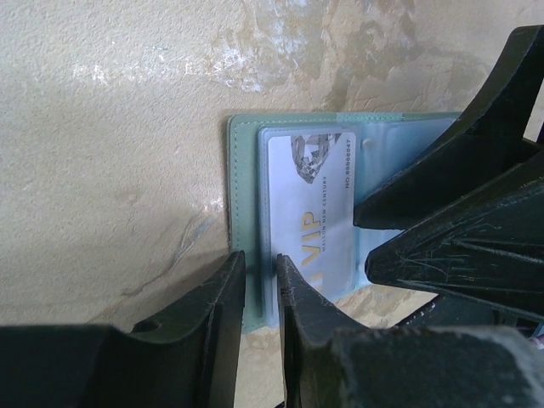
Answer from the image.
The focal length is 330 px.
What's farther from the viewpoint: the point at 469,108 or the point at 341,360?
The point at 469,108
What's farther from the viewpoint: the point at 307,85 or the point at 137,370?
The point at 307,85
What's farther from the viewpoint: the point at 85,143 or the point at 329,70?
The point at 329,70
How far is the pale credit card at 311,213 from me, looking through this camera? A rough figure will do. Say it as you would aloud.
Sixteen centimetres
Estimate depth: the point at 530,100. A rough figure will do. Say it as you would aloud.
Fifteen centimetres
